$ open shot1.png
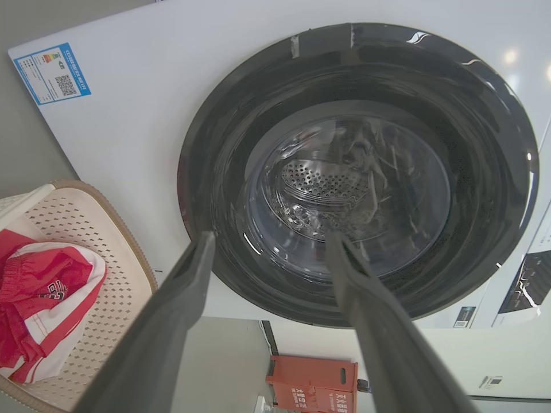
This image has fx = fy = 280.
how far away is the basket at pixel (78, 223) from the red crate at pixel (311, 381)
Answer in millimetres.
About 1571 mm.
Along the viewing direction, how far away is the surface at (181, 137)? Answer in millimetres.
About 433 mm.
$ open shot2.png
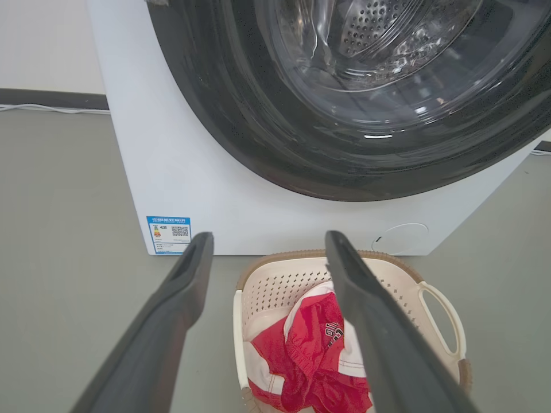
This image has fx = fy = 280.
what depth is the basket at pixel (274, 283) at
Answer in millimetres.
About 463 mm.
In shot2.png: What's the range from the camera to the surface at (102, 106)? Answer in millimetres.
About 896 mm.
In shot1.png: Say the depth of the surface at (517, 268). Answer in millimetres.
About 493 mm.
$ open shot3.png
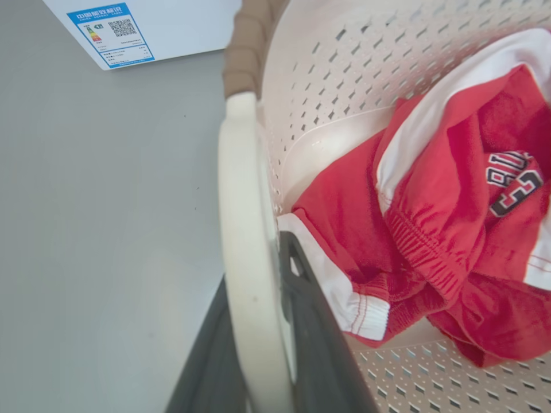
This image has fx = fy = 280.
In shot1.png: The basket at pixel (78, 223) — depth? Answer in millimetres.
About 436 mm.
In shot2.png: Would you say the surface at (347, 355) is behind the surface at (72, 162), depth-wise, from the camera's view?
No.
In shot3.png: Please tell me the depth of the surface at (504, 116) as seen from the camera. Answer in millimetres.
About 171 mm.
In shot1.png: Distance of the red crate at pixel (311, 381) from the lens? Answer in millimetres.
About 1556 mm.
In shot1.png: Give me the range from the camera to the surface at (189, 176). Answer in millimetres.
About 421 mm.
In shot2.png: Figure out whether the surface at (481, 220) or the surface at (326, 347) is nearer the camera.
The surface at (326, 347).
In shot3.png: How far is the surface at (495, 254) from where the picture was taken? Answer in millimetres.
About 164 mm.
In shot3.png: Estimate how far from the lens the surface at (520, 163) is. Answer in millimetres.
About 170 mm.
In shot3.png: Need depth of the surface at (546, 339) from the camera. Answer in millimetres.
About 157 mm.
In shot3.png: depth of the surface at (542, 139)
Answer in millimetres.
About 165 mm.
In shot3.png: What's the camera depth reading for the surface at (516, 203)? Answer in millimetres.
About 167 mm.
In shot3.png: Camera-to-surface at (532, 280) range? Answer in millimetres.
About 154 mm.
